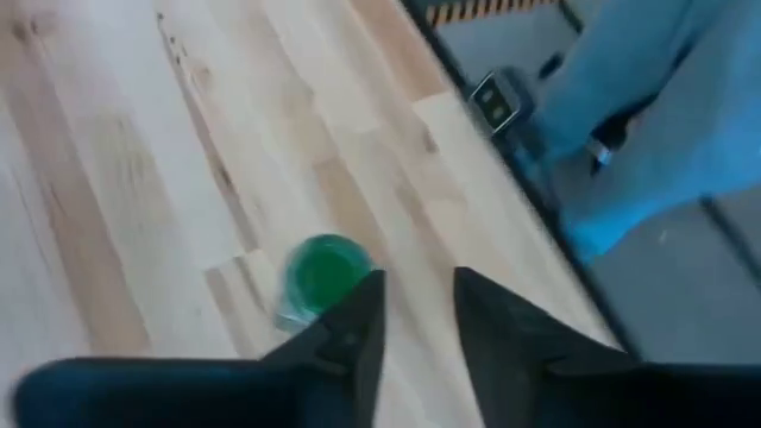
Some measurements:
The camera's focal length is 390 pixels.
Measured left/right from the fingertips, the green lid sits 0.036 m to the left.
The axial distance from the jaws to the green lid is 0.072 m.
